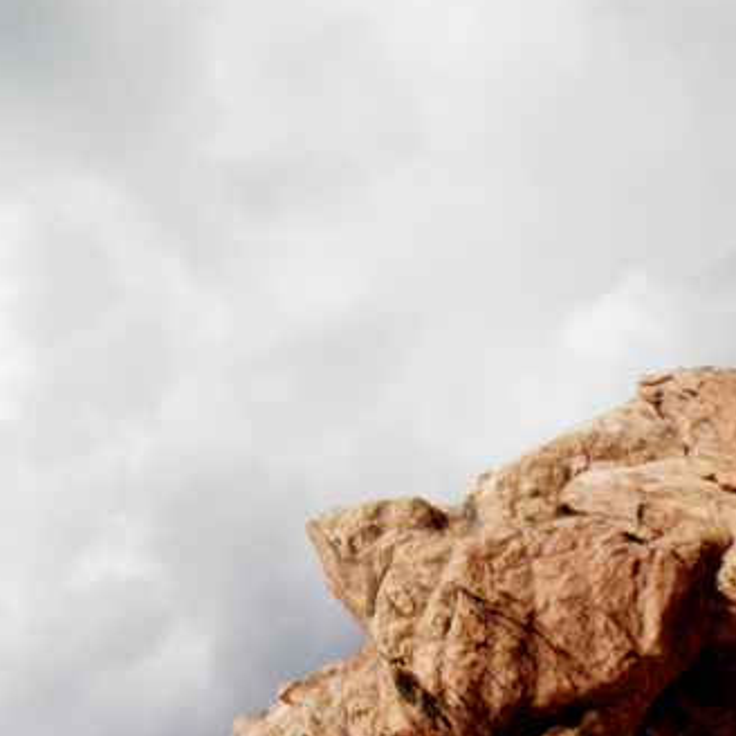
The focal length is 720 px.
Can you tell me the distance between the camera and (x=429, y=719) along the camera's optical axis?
54.3m

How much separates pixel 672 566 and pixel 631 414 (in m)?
25.3

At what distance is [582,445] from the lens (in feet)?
220

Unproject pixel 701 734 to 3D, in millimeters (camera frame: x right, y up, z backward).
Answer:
(23897, -26022, -53154)

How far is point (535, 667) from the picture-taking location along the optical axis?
4946cm

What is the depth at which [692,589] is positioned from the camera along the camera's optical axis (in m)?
51.2

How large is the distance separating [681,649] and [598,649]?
6325 millimetres

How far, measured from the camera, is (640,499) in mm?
58329

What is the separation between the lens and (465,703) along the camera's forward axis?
49389 millimetres

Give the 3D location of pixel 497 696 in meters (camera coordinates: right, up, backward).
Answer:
(8.65, -21.62, -49.32)

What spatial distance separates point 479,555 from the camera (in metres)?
52.4

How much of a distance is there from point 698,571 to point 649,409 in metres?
29.1

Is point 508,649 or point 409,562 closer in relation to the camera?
point 508,649

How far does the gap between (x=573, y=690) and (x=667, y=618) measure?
7749 mm

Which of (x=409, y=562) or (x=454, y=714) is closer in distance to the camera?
(x=454, y=714)

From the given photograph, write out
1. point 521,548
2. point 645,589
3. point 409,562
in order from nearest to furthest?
point 645,589 → point 521,548 → point 409,562

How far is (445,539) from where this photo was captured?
199 feet

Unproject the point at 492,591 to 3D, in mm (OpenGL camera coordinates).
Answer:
(8724, -15315, -50950)

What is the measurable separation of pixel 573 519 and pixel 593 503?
14.7ft

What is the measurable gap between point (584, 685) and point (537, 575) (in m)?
7.19

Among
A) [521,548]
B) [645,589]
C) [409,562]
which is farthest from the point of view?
[409,562]

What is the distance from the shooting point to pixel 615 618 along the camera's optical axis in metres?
48.6
